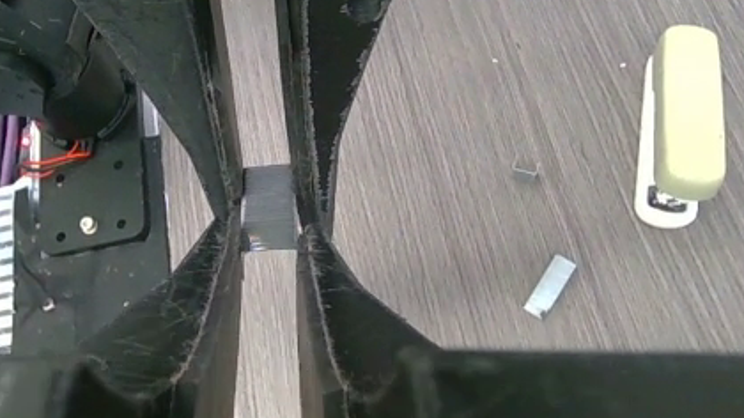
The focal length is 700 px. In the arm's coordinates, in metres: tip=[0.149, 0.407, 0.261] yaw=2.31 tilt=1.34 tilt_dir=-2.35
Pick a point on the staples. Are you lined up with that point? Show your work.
Staples: at (268, 211)
Where the gripper would land, going straight down: (267, 240)
Offset right in the picture ≈ 0.000 m
Offset up in the picture ≈ 0.008 m
Picture right, in the arm's axes = (cos(yaw), sin(yaw)) = (cos(2.31), sin(2.31)) = (-0.674, 0.739)
Picture up, in the arm's axes = (-sin(yaw), cos(yaw)) = (-0.739, -0.674)
Move = offset right * picture right + offset up * picture up = 0.000 * (-0.674, 0.739) + 0.008 * (-0.739, -0.674) = (-0.006, -0.005) m
New position = tip + move = (0.149, 0.407) + (-0.006, -0.005) = (0.143, 0.402) m
Length of the move = sqrt((-0.006)^2 + (-0.005)^2) = 0.008 m
Lined up (within 0.02 m)? 0.008 < 0.02, so yes
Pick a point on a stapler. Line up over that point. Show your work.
Stapler: at (682, 126)
Where the gripper would land, going straight down: (267, 240)
Offset right in the picture ≈ 0.163 m
Offset up in the picture ≈ 0.112 m
Picture right, in the arm's axes = (cos(yaw), sin(yaw)) = (cos(2.31), sin(2.31)) = (-0.674, 0.739)
Picture up, in the arm's axes = (-sin(yaw), cos(yaw)) = (-0.739, -0.674)
Move = offset right * picture right + offset up * picture up = 0.163 * (-0.674, 0.739) + 0.112 * (-0.739, -0.674) = (-0.193, 0.045) m
New position = tip + move = (0.149, 0.407) + (-0.193, 0.045) = (-0.044, 0.452) m
Length of the move = sqrt((-0.193)^2 + 0.045^2) = 0.198 m
Lined up already (within 0.02 m)? 0.198 >= 0.02, so no
